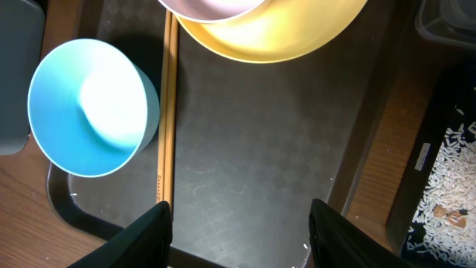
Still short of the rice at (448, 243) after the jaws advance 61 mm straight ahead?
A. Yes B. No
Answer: A. Yes
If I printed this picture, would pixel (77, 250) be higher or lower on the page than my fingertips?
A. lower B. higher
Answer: A. lower
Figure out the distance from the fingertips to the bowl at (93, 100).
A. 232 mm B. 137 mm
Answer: A. 232 mm
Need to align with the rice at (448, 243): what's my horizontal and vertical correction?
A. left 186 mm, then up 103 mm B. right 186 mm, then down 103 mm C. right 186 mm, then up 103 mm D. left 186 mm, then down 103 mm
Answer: B. right 186 mm, then down 103 mm
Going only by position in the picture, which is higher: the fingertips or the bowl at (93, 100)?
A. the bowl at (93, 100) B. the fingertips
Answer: A. the bowl at (93, 100)
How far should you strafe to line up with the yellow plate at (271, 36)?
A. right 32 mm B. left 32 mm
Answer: A. right 32 mm
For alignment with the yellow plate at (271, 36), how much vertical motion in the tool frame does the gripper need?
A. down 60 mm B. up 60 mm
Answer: B. up 60 mm
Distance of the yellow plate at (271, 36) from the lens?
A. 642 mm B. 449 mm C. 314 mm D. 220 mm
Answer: D. 220 mm
